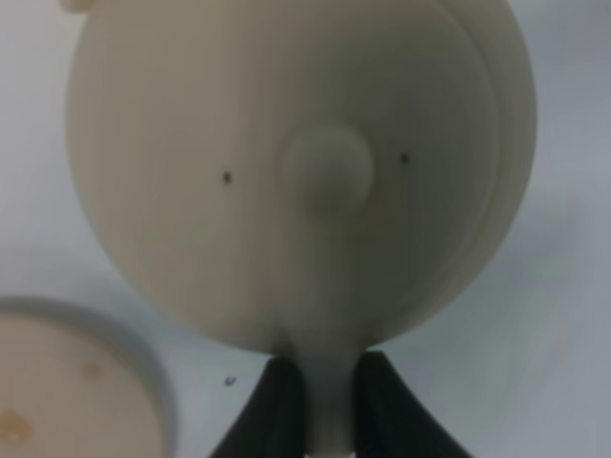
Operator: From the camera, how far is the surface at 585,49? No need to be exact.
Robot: Roughly 26 cm
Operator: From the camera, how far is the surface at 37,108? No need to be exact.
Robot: Roughly 18 cm
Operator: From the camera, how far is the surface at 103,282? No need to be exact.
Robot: Roughly 20 cm
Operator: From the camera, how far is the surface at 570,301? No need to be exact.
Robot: Roughly 30 cm
